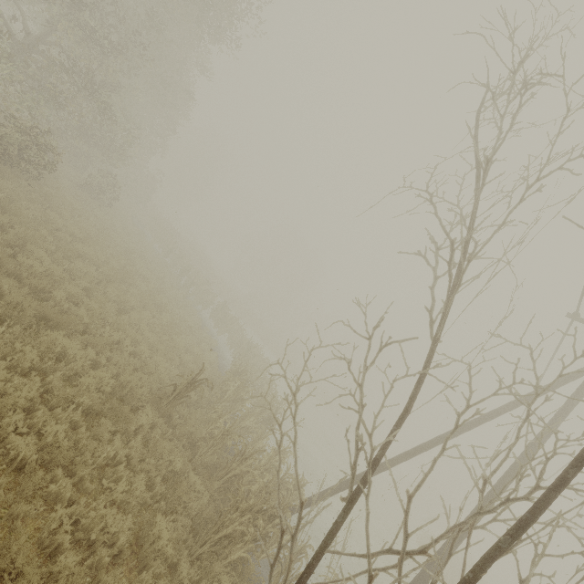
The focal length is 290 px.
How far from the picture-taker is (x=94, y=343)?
26.4 ft

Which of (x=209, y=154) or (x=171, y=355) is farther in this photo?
(x=209, y=154)

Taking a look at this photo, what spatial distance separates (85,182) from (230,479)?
61.0 feet

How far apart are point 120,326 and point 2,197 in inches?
229

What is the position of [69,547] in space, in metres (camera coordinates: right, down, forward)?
(-3.20, 3.68, 4.21)

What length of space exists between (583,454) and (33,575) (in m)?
6.10

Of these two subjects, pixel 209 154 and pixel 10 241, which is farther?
pixel 209 154

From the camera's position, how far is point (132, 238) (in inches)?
784

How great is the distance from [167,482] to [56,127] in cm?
2036

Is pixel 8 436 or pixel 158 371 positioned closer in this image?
pixel 8 436

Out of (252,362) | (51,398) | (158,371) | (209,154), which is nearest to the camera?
(51,398)

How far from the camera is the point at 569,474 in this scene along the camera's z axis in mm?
2799

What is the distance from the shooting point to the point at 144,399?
27.2ft

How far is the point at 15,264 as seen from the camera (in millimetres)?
7789

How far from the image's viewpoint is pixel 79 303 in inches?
354

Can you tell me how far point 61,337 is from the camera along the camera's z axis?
6.84 m

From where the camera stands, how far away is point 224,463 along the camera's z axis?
337 inches

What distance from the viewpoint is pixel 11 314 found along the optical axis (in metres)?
6.41

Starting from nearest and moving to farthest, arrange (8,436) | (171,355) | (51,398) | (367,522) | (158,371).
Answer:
(367,522) → (8,436) → (51,398) → (158,371) → (171,355)

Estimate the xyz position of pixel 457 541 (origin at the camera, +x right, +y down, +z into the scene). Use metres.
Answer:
(4.45, 6.71, 7.85)

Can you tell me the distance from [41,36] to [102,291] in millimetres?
15115

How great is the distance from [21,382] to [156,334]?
6.66 m
